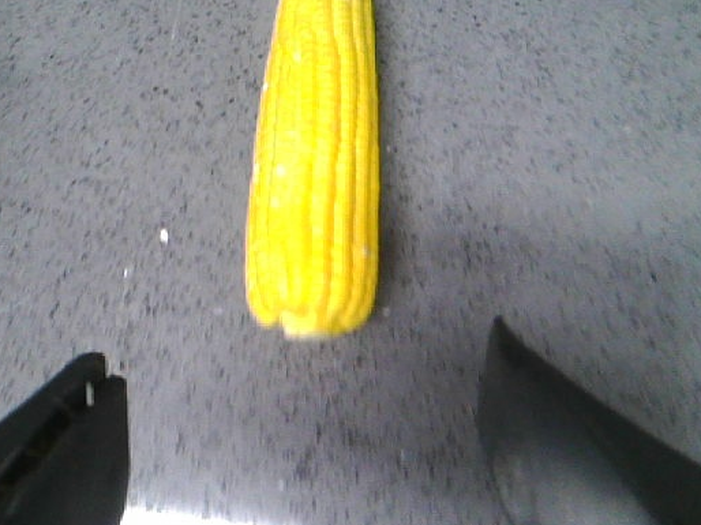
The separation between the fingertips and the corn at pixel (x=312, y=201) measures 138 millimetres.
